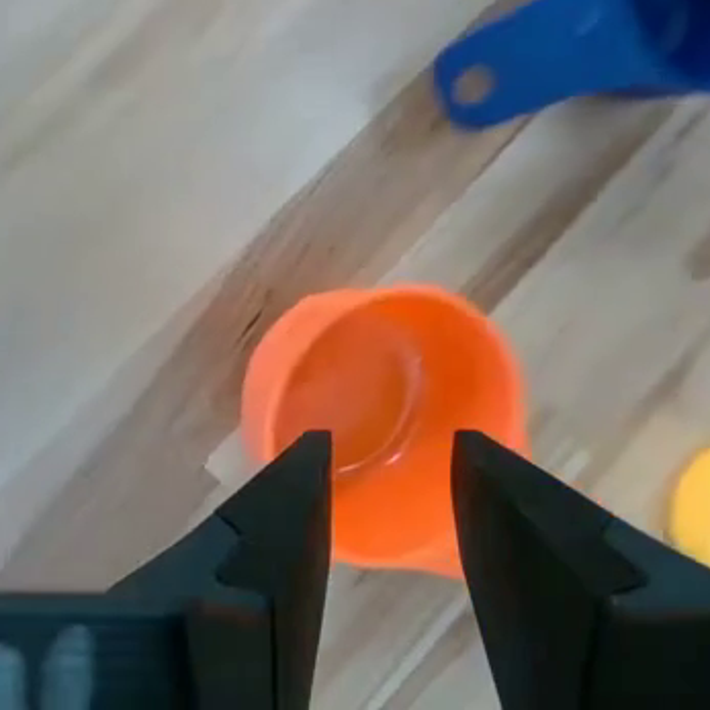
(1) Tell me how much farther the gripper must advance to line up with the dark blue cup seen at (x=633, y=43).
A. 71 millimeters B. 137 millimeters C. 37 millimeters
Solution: B
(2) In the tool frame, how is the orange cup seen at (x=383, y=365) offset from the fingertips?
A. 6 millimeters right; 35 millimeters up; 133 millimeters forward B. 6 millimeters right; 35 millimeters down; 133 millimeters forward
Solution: B
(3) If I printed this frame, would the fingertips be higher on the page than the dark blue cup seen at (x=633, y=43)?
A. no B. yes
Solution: A
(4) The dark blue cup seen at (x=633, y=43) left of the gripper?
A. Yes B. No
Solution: B
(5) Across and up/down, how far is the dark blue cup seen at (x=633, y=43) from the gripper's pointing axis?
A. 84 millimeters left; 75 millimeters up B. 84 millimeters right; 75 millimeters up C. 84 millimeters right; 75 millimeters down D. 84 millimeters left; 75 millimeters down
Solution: B
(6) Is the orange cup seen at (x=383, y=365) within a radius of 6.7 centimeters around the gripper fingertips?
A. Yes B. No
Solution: B
